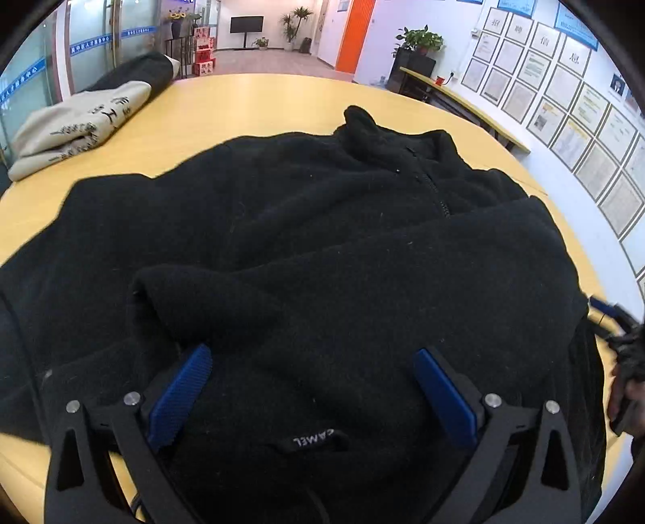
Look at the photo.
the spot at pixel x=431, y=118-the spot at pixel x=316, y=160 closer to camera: the spot at pixel x=316, y=160
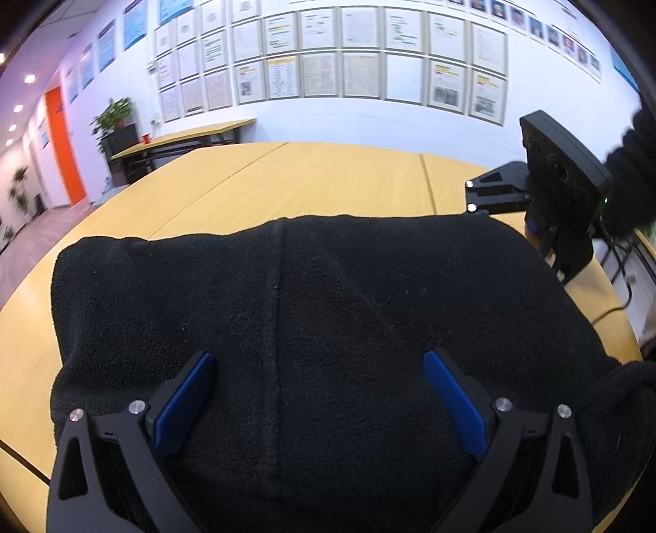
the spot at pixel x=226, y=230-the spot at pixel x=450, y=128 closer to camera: the spot at pixel x=226, y=230
